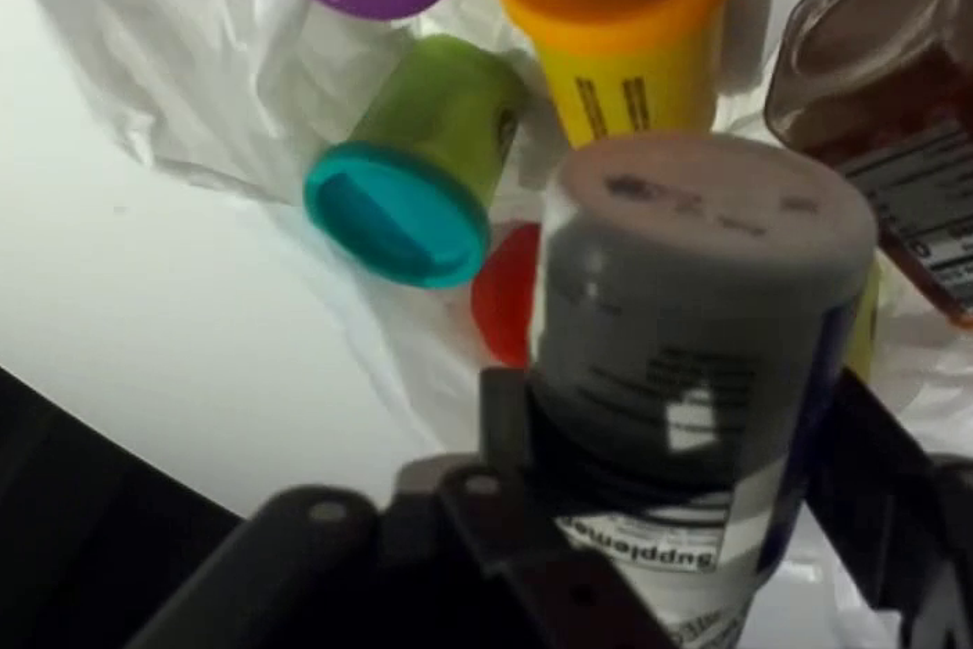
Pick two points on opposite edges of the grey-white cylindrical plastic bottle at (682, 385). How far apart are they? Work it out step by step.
Actual size ~ 4.1 cm
Endpoints: (531, 339), (812, 426)
Apparent size = sqrt((812 - 531)**2 + (426 - 339)**2) = 294 px
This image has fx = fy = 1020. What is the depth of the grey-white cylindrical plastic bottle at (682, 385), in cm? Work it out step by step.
Depth = focal length * actual size / apparent size = 1020 * 4.1 / 294 = 14.2 cm
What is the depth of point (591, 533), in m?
0.149
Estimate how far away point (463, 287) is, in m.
0.318
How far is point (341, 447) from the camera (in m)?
0.589
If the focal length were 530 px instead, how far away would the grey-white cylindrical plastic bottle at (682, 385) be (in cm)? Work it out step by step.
Depth = focal length * actual size / apparent size = 530 * 4.1 / 294 = 7.4 cm
